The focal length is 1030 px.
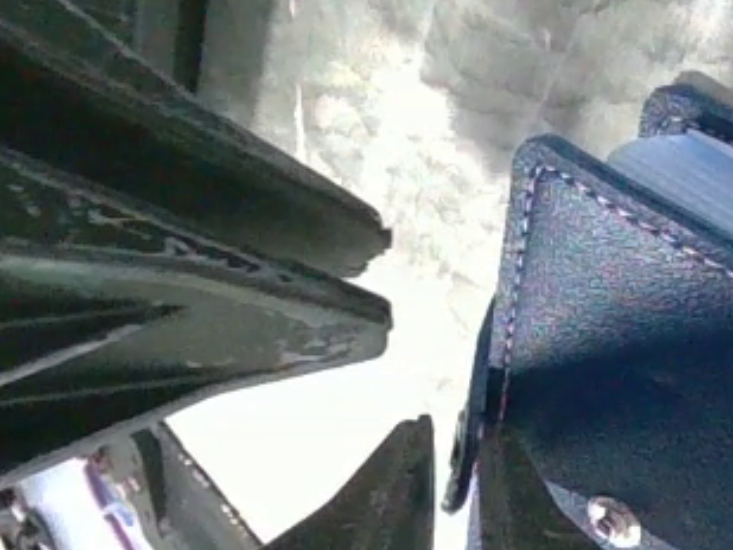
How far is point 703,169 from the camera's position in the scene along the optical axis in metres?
0.125

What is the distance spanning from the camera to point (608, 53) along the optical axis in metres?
0.150

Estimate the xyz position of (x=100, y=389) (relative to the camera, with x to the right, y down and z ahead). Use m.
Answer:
(-0.041, 0.018, 0.166)

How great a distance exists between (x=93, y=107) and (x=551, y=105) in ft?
0.227

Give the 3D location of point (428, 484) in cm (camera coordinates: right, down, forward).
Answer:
(0.8, 2.6, 12.7)

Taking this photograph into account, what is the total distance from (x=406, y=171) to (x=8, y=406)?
0.088 m

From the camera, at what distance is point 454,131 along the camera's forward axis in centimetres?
19.0

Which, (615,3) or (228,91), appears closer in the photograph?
(615,3)

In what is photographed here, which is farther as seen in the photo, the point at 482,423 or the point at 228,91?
the point at 228,91

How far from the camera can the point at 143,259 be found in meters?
0.138

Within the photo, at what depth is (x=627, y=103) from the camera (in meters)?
0.150

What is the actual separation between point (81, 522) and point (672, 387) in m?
0.607

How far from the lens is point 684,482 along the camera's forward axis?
0.414ft

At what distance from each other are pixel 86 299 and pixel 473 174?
0.076 metres

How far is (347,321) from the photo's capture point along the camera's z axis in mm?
160

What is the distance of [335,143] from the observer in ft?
0.757

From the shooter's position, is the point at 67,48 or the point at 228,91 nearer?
the point at 67,48

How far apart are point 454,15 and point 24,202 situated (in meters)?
0.082

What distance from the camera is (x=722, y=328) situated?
0.112 meters

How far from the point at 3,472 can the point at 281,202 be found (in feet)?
0.191

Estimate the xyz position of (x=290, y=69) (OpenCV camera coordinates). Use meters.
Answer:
(-0.016, -0.046, 0.235)
